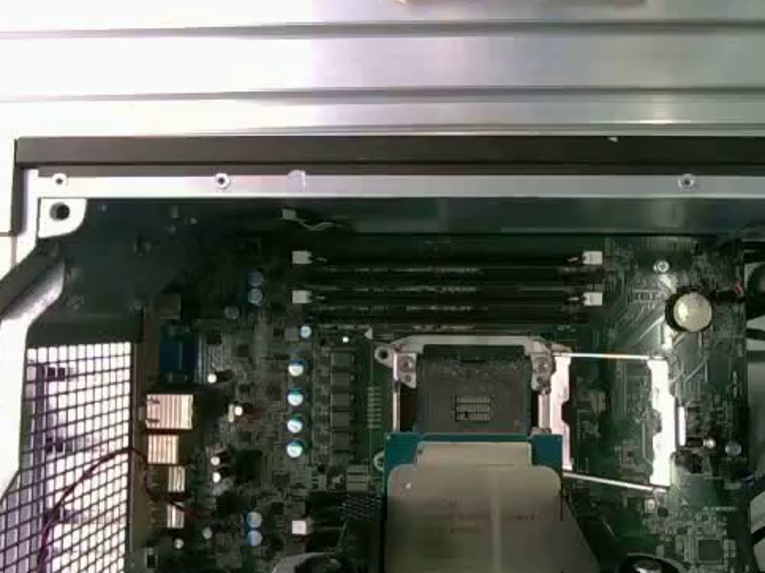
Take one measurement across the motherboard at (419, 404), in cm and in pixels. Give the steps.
True size ≈ 29.9 cm
Opposite edges: (148, 399), (745, 412)
Size in pixels = √((745 - 148)² + (412 - 399)²) = 597 px
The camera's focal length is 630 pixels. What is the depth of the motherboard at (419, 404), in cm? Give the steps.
Depth = focal length · true size / size in pixels = 630 · 29.9 / 597 = 31.6 cm
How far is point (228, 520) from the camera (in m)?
0.323
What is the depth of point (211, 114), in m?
0.362
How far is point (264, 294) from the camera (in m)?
0.333
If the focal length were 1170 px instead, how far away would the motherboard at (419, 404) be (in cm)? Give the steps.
Depth = focal length · true size / size in pixels = 1170 · 29.9 / 597 = 58.6 cm
